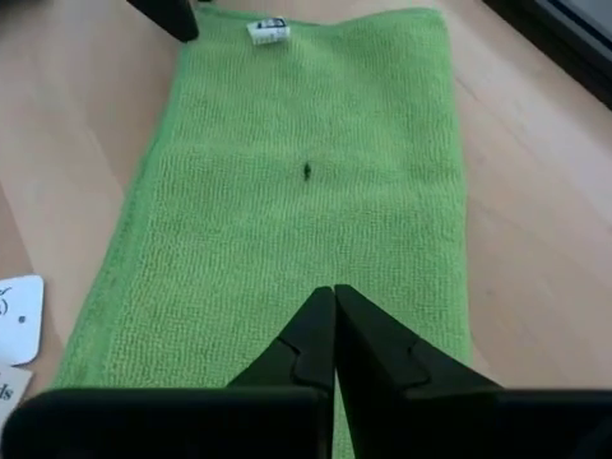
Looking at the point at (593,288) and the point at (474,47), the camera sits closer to the point at (593,288).
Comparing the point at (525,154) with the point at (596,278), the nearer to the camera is the point at (596,278).
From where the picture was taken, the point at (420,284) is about 7.0 inches away.
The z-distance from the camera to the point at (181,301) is 6.4 inches.
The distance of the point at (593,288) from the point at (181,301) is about 7.0 inches.
